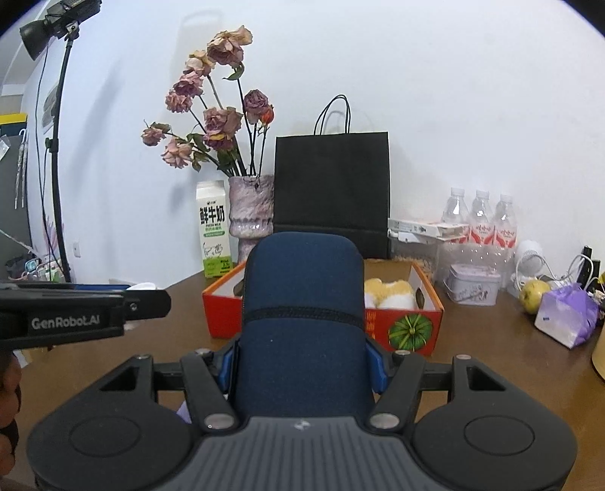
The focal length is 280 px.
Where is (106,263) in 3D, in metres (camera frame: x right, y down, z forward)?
(-0.951, -0.046, 1.119)

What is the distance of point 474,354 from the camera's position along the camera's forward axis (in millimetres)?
330

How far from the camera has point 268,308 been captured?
0.124m

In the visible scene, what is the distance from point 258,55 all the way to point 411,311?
2.501ft

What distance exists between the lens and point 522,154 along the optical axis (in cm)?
46.4

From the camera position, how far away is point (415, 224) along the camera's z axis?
19.83 inches

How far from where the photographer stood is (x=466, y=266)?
1.700 ft

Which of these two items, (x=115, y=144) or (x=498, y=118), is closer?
(x=498, y=118)

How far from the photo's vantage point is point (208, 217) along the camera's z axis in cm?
62.3

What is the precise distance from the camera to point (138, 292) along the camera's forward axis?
0.147 metres

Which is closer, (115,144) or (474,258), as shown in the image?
(474,258)

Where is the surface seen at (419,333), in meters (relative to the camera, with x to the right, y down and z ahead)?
(0.148, 0.078, 0.330)

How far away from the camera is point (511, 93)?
0.424 meters

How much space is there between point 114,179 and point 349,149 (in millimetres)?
997

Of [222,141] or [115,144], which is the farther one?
[115,144]

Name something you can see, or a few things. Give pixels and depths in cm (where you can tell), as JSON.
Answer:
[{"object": "dark blue zippered case", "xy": [302, 321], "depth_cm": 11.8}, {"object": "apple", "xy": [533, 295], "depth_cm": 39.5}, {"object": "tin", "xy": [472, 286], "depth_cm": 47.5}, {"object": "purple pack", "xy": [567, 317]}, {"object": "box", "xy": [400, 324], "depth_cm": 33.2}]

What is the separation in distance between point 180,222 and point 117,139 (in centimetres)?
53.4

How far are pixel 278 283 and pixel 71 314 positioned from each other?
95mm
